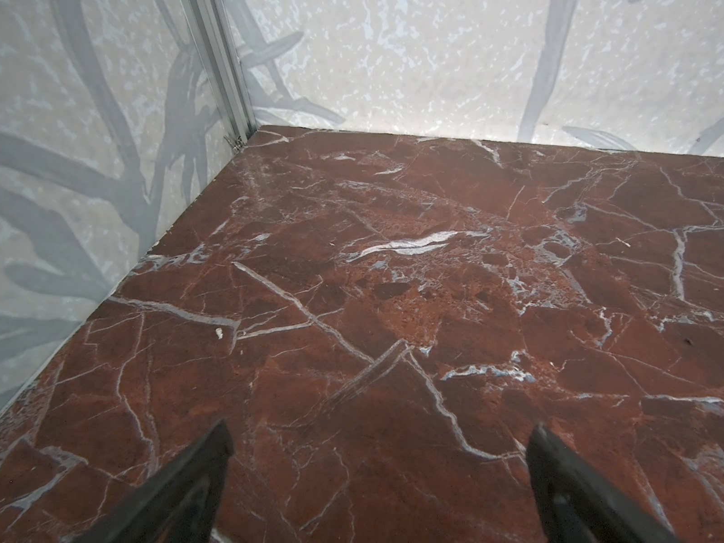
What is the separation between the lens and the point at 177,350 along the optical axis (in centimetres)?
20.6

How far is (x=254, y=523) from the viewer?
0.145m

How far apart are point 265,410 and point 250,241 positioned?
141 millimetres

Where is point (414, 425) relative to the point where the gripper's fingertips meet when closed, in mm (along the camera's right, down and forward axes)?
(25, 29, 73)

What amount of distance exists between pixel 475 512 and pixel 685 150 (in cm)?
48.0

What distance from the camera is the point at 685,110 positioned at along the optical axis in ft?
1.097

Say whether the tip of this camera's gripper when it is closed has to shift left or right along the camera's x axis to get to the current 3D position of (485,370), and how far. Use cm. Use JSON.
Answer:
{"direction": "right", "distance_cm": 7.2}

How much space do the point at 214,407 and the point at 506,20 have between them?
0.427 meters

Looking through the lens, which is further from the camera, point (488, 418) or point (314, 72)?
point (314, 72)

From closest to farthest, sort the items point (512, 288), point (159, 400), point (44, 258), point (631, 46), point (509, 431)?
point (509, 431) → point (159, 400) → point (512, 288) → point (44, 258) → point (631, 46)

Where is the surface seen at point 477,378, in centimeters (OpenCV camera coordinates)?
(7.0, 6.0, 18.1)

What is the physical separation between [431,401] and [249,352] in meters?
0.118

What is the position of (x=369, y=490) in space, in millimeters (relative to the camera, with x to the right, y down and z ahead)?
(4, 100, 149)

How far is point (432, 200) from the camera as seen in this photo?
295mm

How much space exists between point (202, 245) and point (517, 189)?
0.301m

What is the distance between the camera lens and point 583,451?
0.153 m

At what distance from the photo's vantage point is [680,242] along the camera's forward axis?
24.3 cm

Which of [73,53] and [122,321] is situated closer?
[122,321]

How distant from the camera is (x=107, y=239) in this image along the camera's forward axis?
11.74 inches

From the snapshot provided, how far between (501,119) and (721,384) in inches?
12.89

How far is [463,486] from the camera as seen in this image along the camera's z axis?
148mm

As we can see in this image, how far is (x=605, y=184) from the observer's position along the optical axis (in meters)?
0.299

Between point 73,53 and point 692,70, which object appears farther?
point 692,70

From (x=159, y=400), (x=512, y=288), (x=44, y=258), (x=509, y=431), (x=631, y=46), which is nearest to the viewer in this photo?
(x=509, y=431)

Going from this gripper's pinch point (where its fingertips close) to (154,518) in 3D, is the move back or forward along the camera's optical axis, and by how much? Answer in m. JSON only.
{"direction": "back", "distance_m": 0.025}

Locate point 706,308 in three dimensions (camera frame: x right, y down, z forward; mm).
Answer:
(242, 24, 202)

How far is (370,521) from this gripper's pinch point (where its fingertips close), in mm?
75
